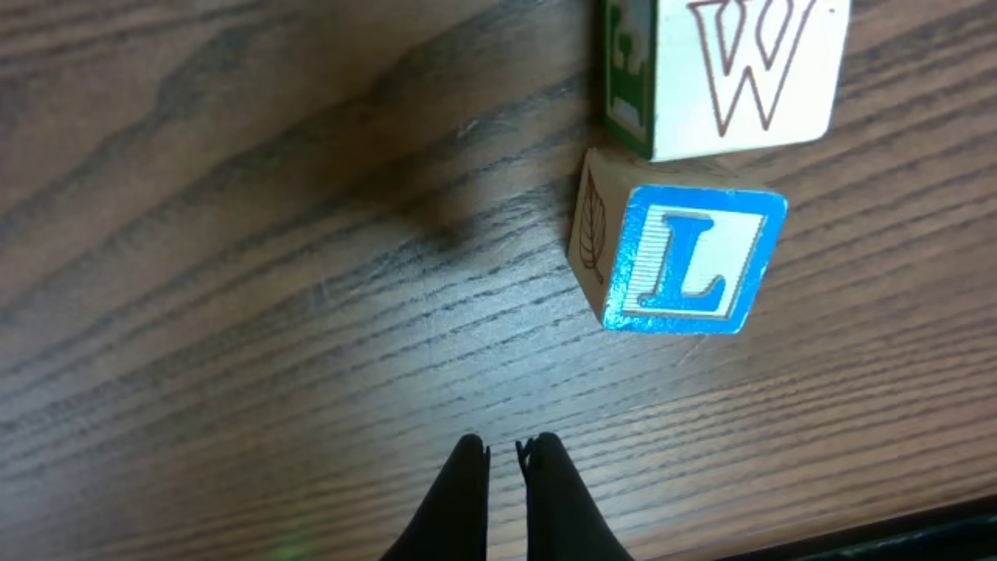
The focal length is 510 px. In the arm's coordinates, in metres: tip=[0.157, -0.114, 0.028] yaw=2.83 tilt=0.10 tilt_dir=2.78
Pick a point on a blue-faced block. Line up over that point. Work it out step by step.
Blue-faced block: pixel (676, 220)
Where the gripper would land: (481, 340)
Gap right in the image ≈ 0.032 m
Gap up in the image ≈ 0.043 m
Image right, in the arm's axes = (cos(yaw), sin(yaw)) = (cos(2.83), sin(2.83)) = (-0.952, 0.307)
Image up, in the arm's axes = (-sin(yaw), cos(yaw)) = (-0.307, -0.952)
Move = gap right × image right + gap up × image up = 0.032 × (-0.952, 0.307) + 0.043 × (-0.307, -0.952) = (-0.044, -0.031) m
New position = tip + move = (0.157, -0.114) + (-0.044, -0.031) = (0.113, -0.145) m
Length of the move = √((-0.044)² + (-0.031)²) = 0.054 m
Lined up before moving (within 0.02 m)? 0.054 ≥ 0.02, so no
